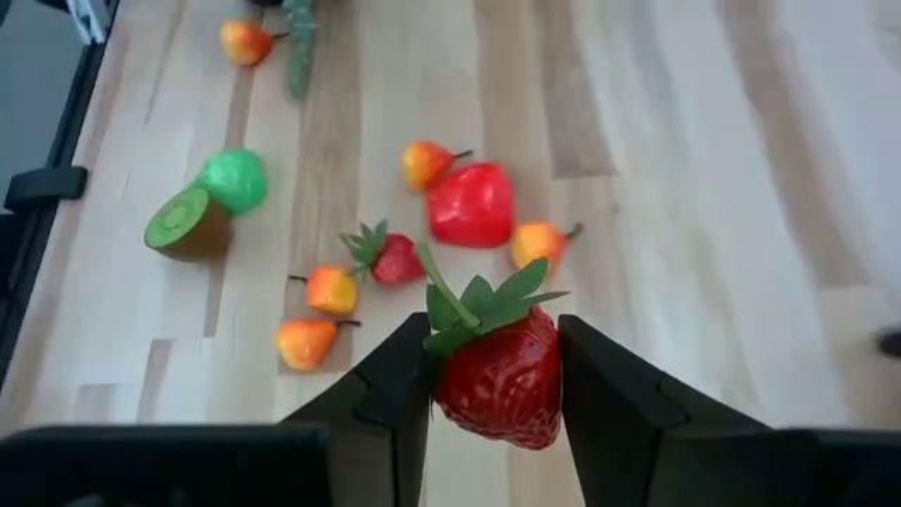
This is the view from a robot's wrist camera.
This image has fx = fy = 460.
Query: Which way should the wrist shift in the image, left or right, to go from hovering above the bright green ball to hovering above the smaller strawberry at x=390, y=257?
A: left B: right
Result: B: right
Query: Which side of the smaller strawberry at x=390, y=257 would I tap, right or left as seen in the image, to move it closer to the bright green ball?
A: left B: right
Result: B: right
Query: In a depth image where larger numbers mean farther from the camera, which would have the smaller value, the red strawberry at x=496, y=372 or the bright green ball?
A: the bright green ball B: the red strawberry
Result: B: the red strawberry
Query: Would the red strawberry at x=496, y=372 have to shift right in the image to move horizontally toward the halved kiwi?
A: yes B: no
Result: B: no
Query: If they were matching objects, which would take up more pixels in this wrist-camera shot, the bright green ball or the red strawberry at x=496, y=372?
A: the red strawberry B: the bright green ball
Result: A: the red strawberry
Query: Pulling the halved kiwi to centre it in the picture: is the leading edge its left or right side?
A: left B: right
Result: B: right
